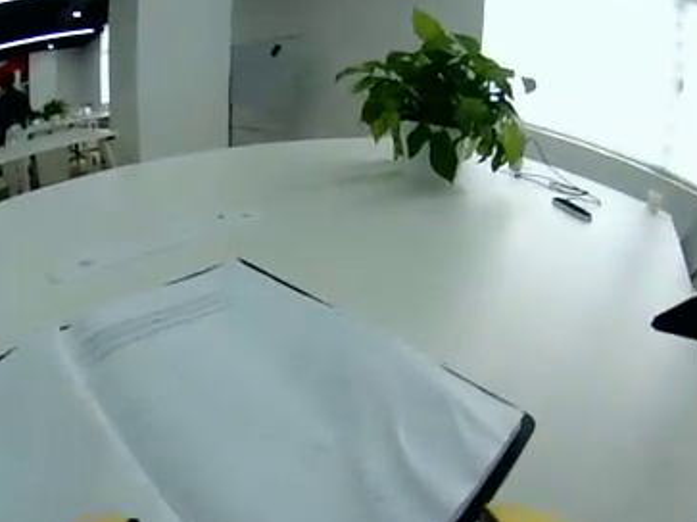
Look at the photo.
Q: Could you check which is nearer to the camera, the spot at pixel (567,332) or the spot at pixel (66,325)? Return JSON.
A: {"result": "spot at pixel (66,325)"}
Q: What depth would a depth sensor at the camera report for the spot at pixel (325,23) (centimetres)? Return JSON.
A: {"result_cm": 275.2}
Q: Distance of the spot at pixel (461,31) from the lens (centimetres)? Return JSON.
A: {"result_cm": 219.8}
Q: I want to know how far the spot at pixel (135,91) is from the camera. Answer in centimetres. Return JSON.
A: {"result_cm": 223.6}
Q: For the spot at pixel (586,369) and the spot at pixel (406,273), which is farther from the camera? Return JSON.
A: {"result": "spot at pixel (406,273)"}
